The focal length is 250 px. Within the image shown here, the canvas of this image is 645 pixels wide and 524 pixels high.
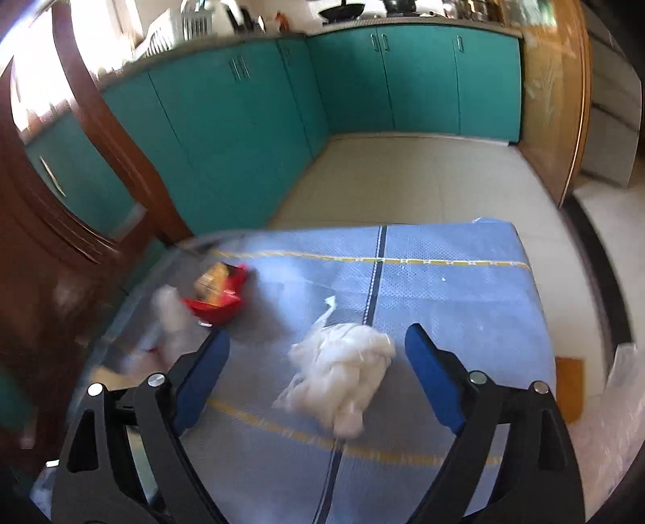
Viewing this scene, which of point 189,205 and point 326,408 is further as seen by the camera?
point 189,205

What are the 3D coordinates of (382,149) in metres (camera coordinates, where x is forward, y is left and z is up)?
(1.316, -0.369, 0.655)

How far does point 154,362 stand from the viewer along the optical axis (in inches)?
5.49

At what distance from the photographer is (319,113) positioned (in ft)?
4.33

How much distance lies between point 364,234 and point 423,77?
1.41m

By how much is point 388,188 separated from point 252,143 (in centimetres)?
61.6

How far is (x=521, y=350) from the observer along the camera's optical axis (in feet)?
0.41

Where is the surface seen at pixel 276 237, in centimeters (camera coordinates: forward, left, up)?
(28.0, 4.9, 2.8)

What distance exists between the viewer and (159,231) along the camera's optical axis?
26.0 cm

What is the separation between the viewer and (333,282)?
0.22 meters

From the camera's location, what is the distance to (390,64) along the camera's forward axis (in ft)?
3.42

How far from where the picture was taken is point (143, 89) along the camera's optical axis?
381 mm

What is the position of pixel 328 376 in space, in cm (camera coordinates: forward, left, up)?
(11.1, -0.5, -5.5)

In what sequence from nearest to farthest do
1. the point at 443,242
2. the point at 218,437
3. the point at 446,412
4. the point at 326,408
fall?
the point at 446,412 → the point at 326,408 → the point at 218,437 → the point at 443,242

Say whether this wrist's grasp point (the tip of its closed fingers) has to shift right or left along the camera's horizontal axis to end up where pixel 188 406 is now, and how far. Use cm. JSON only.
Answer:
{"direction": "left", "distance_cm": 4.5}

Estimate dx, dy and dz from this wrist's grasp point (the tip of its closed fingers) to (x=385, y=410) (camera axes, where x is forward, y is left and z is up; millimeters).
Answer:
(5, -41, -59)

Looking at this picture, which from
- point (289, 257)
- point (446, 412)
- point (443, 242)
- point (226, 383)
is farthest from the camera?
point (289, 257)

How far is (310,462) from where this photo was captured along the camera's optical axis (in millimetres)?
121

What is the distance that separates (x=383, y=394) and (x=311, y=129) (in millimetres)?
1395

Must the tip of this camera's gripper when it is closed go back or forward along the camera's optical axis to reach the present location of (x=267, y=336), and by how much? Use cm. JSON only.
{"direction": "forward", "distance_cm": 6.8}

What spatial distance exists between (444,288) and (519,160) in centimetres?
149.7

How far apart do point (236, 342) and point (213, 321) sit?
2.8cm

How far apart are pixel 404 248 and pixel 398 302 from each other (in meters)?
0.06

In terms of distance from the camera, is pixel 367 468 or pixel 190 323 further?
pixel 190 323

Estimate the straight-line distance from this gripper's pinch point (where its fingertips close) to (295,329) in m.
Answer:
0.07

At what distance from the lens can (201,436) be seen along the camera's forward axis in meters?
0.14

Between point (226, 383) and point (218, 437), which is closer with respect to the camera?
point (218, 437)
